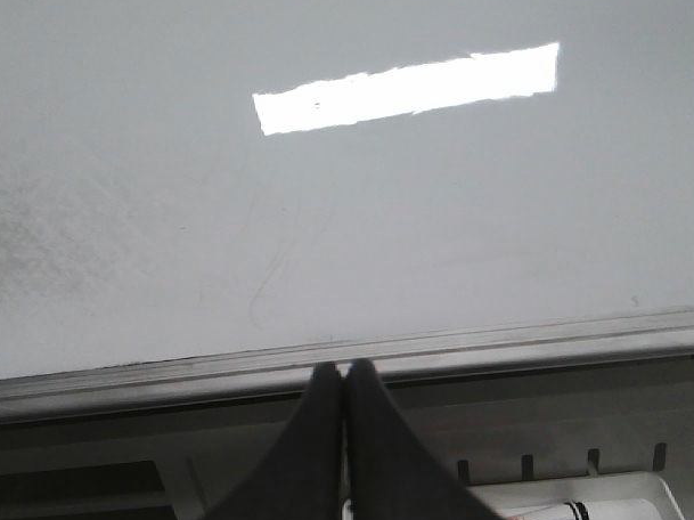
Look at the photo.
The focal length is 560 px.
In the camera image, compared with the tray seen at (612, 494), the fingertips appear higher.
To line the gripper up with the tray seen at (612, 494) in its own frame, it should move 171 millimetres to the right and 197 millimetres down.
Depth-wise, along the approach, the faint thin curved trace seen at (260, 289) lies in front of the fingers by 163 millimetres.
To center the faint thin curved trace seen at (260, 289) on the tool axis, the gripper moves 41 millimetres to the left and 49 millimetres down.
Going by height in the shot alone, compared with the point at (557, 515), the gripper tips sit higher.
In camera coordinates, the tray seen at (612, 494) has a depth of 353 millimetres.
